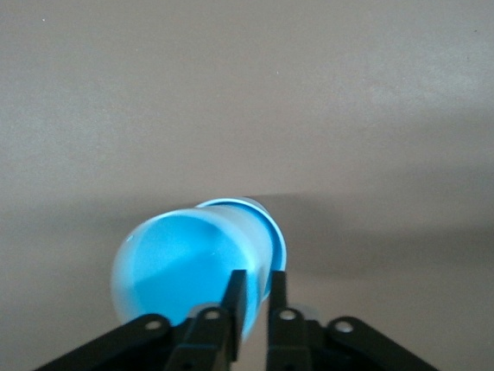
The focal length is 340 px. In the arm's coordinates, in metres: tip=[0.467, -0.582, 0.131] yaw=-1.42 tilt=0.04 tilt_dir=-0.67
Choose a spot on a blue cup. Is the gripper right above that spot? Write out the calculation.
Blue cup: pixel (175, 262)
Spot straight below the gripper: (258, 300)
Error right in the picture ≈ -0.049 m
Error up in the picture ≈ 0.009 m
Picture right, in the arm's axes = (cos(yaw), sin(yaw)) = (cos(-1.42), sin(-1.42)) = (0.150, -0.989)
Picture up, in the arm's axes = (-sin(yaw), cos(yaw)) = (0.989, 0.150)
Move = error right · picture right + error up · picture up = -0.049 · (0.150, -0.989) + 0.009 · (0.989, 0.150) = (0.002, 0.050) m
New position = tip + move = (0.467, -0.582) + (0.002, 0.050) = (0.469, -0.532) m
Length of the move = √(0.002² + 0.050²) = 0.050 m
Lined up (within 0.02 m)? 0.050 ≥ 0.02, so no
